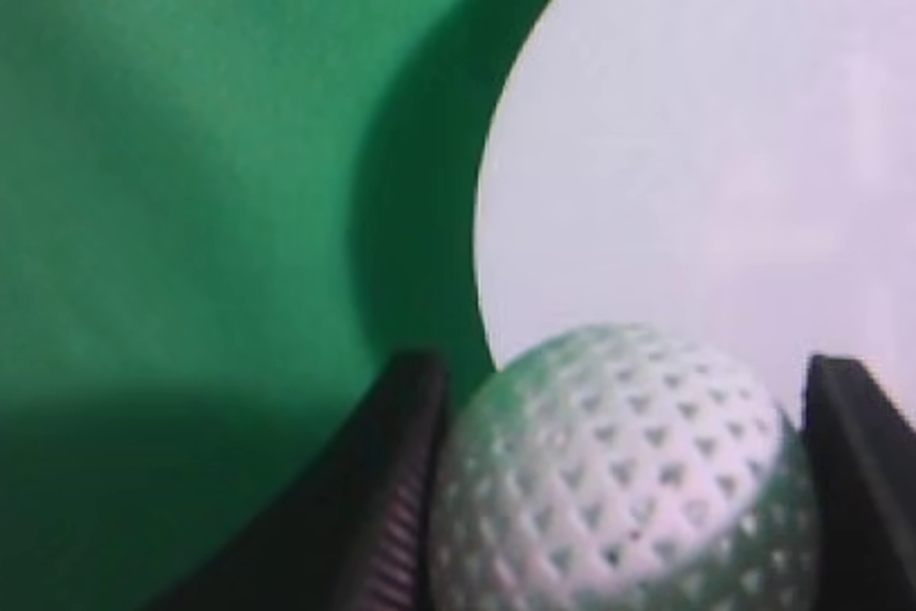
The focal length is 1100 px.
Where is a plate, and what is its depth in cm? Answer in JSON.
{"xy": [905, 151], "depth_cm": 16.7}
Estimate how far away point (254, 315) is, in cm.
18.1
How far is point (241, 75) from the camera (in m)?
0.179
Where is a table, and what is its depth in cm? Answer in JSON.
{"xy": [144, 59], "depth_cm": 17.9}
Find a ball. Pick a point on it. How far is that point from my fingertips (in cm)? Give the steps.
Where the fingertips would meet: pixel (633, 446), depth ≈ 12.0 cm
Ball: pixel (625, 517), depth ≈ 9.2 cm
Ahead = object depth − fingertip depth = 9.2 − 12.0 = -2.8 cm
Right of the fingertips ≈ -0.1 cm
Down from the fingertips ≈ -0.2 cm
Straight-line distance = √(ahead² + right² + down²) = √((-2.8)² + (-0.1)² + (-0.2)²) = 2.8 cm
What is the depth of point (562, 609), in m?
0.091
